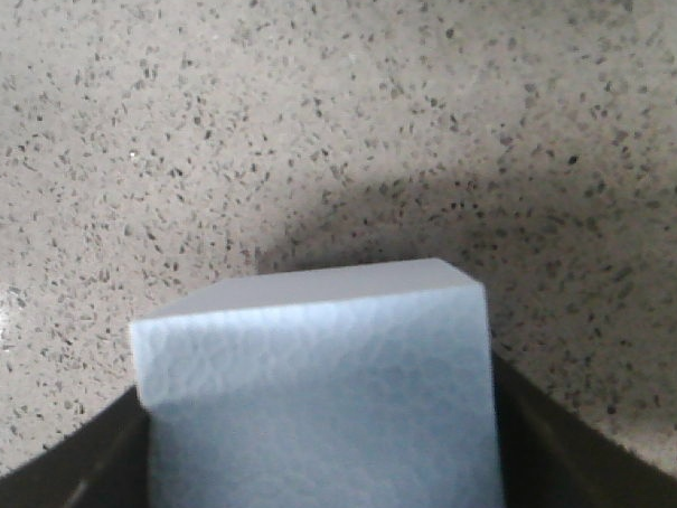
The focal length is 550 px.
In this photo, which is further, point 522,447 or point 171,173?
point 171,173

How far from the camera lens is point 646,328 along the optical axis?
146 millimetres

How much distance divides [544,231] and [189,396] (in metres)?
0.102

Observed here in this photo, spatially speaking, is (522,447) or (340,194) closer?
(522,447)

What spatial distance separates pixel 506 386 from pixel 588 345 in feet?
0.211

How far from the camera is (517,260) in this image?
0.150 metres

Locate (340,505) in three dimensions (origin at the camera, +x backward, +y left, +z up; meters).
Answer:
(-0.090, 0.000, -0.040)

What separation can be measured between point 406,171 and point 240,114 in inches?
2.01

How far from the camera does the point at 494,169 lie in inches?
5.83

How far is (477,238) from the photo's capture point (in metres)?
0.151

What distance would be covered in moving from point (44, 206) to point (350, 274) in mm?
106

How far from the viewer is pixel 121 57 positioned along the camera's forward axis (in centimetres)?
16.3

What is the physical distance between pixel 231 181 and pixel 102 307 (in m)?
0.058

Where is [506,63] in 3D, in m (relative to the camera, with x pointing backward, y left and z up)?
(-0.145, -0.044, 0.050)

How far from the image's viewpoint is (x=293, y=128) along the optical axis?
0.156 m

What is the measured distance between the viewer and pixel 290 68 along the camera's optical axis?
0.154 metres

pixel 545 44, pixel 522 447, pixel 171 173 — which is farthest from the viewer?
pixel 171 173

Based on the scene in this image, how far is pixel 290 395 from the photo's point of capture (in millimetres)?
89

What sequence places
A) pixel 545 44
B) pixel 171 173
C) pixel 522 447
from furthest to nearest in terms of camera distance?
pixel 171 173
pixel 545 44
pixel 522 447

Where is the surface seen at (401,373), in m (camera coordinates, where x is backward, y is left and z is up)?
(-0.089, -0.010, -0.019)

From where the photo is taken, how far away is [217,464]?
9.0 cm

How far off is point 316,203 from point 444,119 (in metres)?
0.042

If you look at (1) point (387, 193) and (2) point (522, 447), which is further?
(1) point (387, 193)
